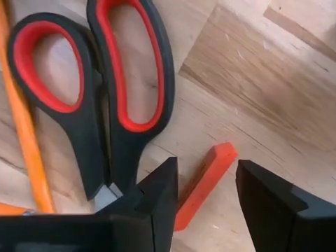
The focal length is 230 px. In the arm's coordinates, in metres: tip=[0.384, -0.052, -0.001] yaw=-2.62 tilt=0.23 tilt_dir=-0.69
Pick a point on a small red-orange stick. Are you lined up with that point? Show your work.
Small red-orange stick: at (204, 182)
Where the gripper would land: (211, 163)
Offset right in the image ≈ -0.002 m
Offset up in the image ≈ -0.010 m
Image right, in the arm's axes = (cos(yaw), sin(yaw)) = (cos(-2.62), sin(-2.62)) = (-0.867, -0.498)
Image up, in the arm's axes = (-sin(yaw), cos(yaw)) = (0.498, -0.867)
Move = offset right × image right + offset up × image up = -0.002 × (-0.867, -0.498) + (-0.010) × (0.498, -0.867) = (-0.003, 0.010) m
Target = tip + move = (0.384, -0.052) + (-0.003, 0.010) = (0.381, -0.042) m
Length of the move = √((-0.003)² + 0.010²) = 0.010 m
Lined up (within 0.02 m)? 0.010 < 0.02, so yes
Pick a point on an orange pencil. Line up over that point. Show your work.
Orange pencil: at (16, 105)
Where the gripper would land: (211, 163)
Offset right in the image ≈ -0.095 m
Offset up in the image ≈ 0.028 m
Image right, in the arm's axes = (cos(yaw), sin(yaw)) = (cos(-2.62), sin(-2.62)) = (-0.867, -0.498)
Image up, in the arm's axes = (-sin(yaw), cos(yaw)) = (0.498, -0.867)
Move = offset right × image right + offset up × image up = -0.095 × (-0.867, -0.498) + 0.028 × (0.498, -0.867) = (0.096, 0.023) m
Target = tip + move = (0.384, -0.052) + (0.096, 0.023) = (0.480, -0.029) m
Length of the move = √(0.096² + 0.023²) = 0.099 m
Lined up before the move (within 0.02 m)? 0.099 ≥ 0.02, so no
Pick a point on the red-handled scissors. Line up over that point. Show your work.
Red-handled scissors: at (100, 91)
Where the gripper would land: (211, 163)
Offset right in the image ≈ -0.054 m
Offset up in the image ≈ 0.034 m
Image right, in the arm's axes = (cos(yaw), sin(yaw)) = (cos(-2.62), sin(-2.62)) = (-0.867, -0.498)
Image up, in the arm's axes = (-sin(yaw), cos(yaw)) = (0.498, -0.867)
Move = offset right × image right + offset up × image up = -0.054 × (-0.867, -0.498) + 0.034 × (0.498, -0.867) = (0.064, -0.003) m
Target = tip + move = (0.384, -0.052) + (0.064, -0.003) = (0.448, -0.055) m
Length of the move = √(0.064² + (-0.003)²) = 0.064 m
Lined up before the move (within 0.02 m)? 0.064 ≥ 0.02, so no
